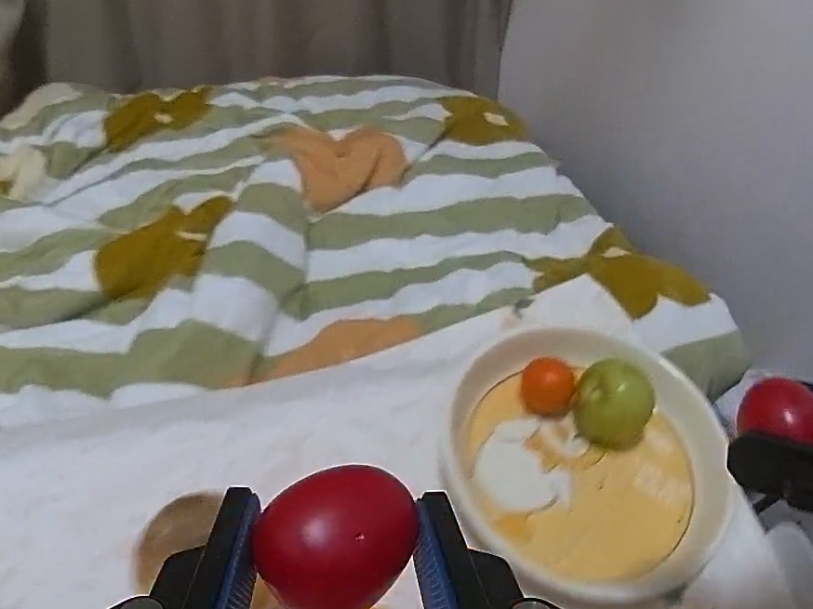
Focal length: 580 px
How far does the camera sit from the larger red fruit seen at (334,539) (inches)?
3.9 in.
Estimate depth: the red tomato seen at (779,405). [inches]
5.2 in.
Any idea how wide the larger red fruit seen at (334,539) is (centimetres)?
3.2 cm.
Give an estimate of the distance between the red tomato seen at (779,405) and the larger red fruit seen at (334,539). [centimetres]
13.5 cm.
